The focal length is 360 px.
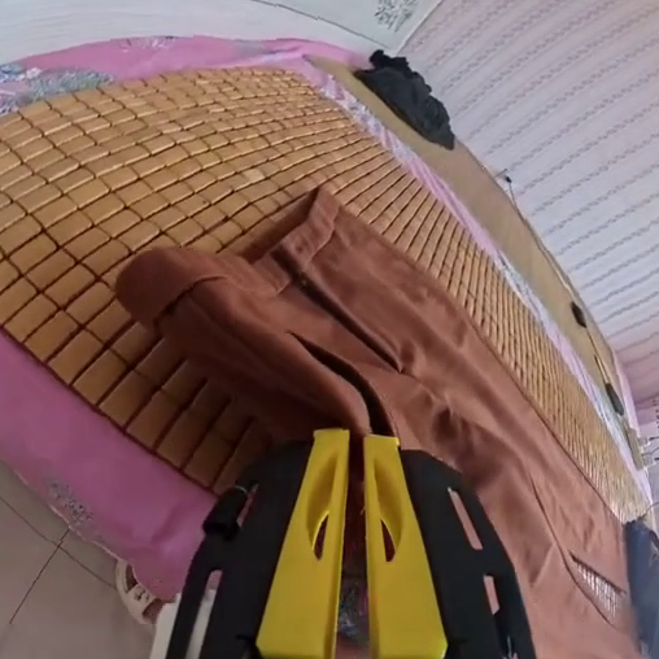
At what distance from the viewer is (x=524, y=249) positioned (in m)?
1.287

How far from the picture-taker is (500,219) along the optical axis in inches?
48.67

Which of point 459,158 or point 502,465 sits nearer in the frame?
point 502,465

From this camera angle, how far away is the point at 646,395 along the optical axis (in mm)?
1850

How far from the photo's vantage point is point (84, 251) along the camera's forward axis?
26.1cm

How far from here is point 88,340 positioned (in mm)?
227

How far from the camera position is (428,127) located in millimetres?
1246

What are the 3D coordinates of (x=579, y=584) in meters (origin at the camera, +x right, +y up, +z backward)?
(0.421, -0.400, -0.408)

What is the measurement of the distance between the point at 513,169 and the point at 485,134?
0.722 feet

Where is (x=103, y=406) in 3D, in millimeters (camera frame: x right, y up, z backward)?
(-148, -41, -210)

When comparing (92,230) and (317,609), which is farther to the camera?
(92,230)

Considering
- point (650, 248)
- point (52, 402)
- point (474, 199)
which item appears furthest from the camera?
point (650, 248)

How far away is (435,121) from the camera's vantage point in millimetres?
1304

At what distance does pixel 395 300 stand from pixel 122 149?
0.345m

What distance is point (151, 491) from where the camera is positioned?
0.210 meters

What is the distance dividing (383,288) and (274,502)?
362mm

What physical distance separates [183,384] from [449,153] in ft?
4.522

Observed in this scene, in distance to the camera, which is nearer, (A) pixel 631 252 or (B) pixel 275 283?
(B) pixel 275 283

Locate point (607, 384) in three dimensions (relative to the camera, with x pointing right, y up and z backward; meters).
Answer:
(1.157, -0.164, -1.237)

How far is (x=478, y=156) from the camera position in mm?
1698

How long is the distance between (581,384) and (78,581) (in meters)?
1.361

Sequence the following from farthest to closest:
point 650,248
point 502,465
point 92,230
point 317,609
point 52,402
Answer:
point 650,248, point 502,465, point 92,230, point 52,402, point 317,609

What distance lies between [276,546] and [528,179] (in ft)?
6.720
